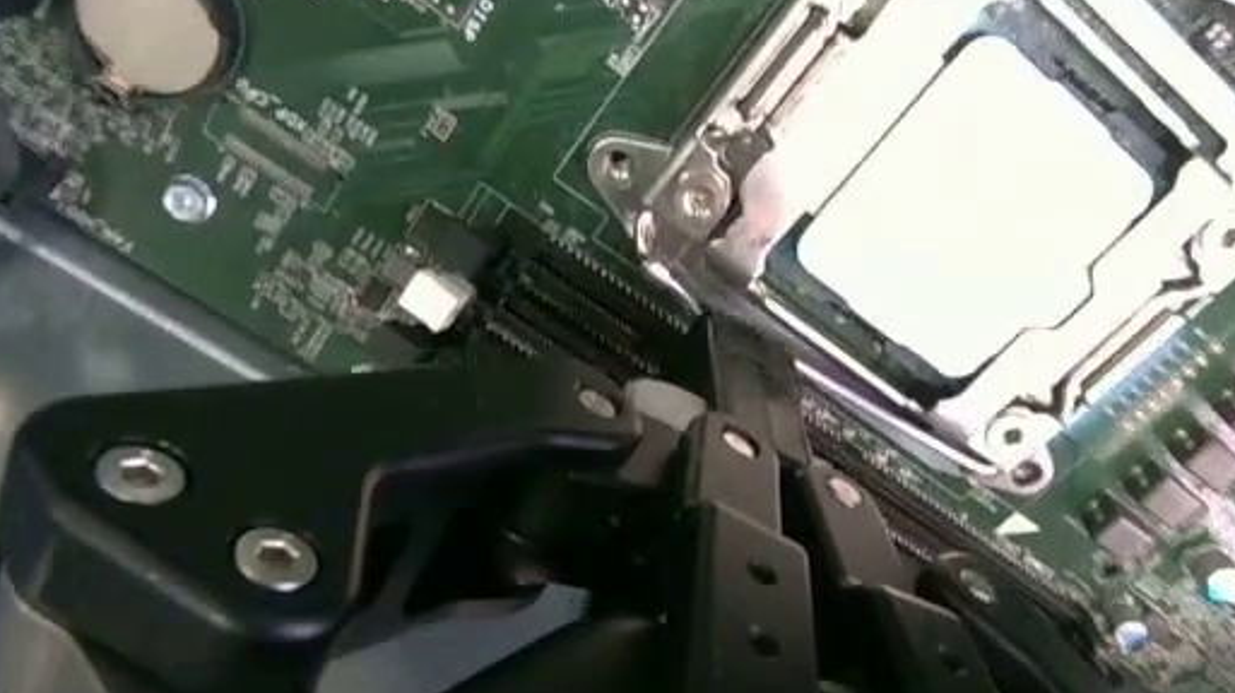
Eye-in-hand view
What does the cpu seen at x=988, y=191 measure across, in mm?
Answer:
44 mm
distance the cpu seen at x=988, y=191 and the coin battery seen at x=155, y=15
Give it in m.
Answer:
0.124 m
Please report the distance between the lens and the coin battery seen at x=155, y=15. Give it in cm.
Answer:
13.5 cm
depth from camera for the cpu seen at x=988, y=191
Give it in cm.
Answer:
14.4 cm
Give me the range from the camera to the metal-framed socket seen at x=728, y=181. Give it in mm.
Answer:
146 mm
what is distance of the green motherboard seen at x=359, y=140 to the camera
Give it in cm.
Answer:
15.0 cm
